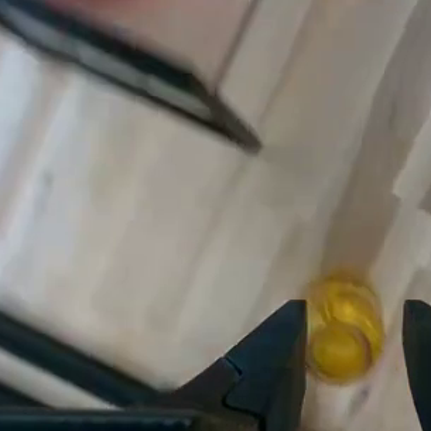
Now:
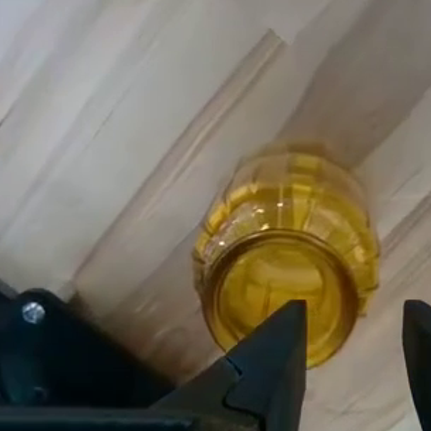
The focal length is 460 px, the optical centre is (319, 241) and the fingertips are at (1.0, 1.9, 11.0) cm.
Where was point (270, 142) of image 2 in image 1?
[313, 279]
